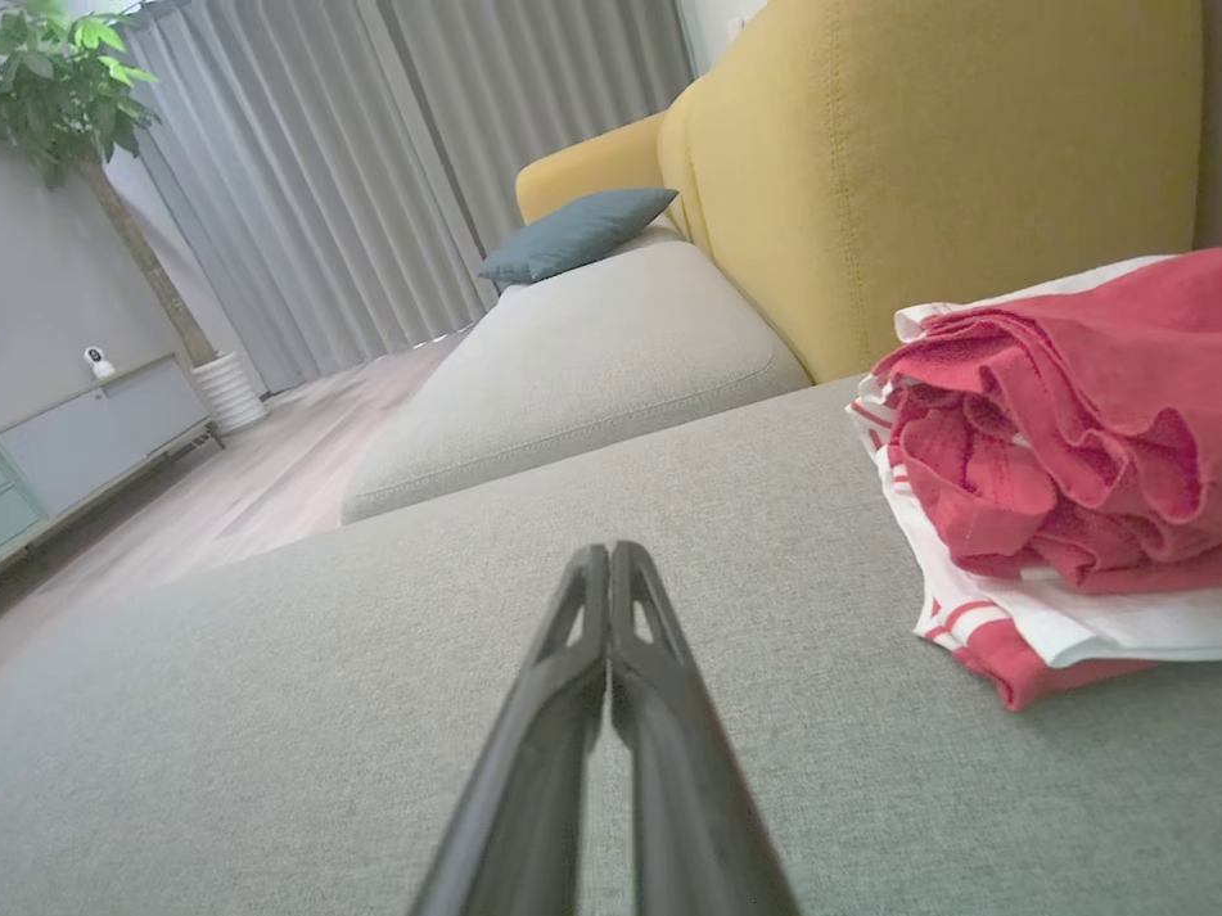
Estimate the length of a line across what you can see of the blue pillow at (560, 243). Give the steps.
True size ≈ 53.4 cm
Edges: (493, 280), (661, 188)
Size in the image = √((661 − 493)² + (280 − 188)²) = 192 px
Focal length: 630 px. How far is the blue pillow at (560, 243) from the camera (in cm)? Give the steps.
Depth = focal length × true size ÷ size in the image = 630 × 53.4 ÷ 192 = 175.2 cm
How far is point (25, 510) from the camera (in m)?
2.050
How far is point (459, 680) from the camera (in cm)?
28.0
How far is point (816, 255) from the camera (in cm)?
57.3
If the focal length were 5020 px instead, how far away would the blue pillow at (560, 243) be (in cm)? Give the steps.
Depth = focal length × true size ÷ size in the image = 5020 × 53.4 ÷ 192 = 1396.2 cm
